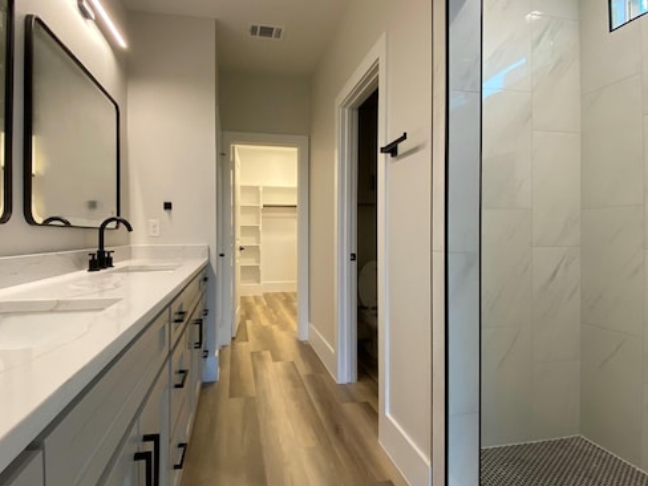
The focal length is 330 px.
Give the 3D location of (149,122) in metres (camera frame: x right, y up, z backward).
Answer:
(-1.28, 0.87, -2.24)

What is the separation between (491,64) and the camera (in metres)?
1.67

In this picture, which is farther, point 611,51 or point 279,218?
point 279,218

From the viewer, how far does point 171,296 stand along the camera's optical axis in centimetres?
100

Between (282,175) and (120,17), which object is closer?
(120,17)

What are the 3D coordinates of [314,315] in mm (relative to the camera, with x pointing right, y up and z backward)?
(-117, -680, -3127)

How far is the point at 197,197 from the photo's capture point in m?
2.33

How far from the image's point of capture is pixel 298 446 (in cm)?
169

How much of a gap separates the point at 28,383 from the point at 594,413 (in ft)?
7.65

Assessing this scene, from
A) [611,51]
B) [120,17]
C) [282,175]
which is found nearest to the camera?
[611,51]

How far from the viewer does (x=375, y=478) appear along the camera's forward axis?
4.97 feet

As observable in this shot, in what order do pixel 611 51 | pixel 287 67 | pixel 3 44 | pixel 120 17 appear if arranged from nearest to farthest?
pixel 3 44 → pixel 611 51 → pixel 120 17 → pixel 287 67

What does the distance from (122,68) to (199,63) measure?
20.6 inches

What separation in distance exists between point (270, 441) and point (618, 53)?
2544 millimetres

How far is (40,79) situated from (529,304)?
2.43m

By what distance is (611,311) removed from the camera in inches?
68.1

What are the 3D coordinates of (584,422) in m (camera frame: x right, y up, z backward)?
(1.32, -0.92, -1.85)

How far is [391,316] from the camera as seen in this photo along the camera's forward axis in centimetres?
168

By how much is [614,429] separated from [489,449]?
22.6 inches

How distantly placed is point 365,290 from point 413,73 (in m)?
2.06

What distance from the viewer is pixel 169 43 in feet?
7.37

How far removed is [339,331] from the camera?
242cm
